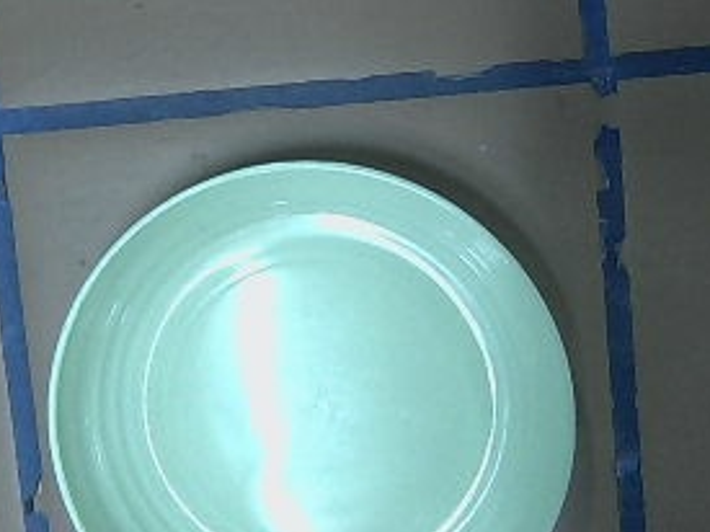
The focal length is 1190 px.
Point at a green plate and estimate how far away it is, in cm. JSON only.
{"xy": [316, 414], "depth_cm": 48.3}
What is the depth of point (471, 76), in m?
0.467
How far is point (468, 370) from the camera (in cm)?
47.7
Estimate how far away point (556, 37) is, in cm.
46.4
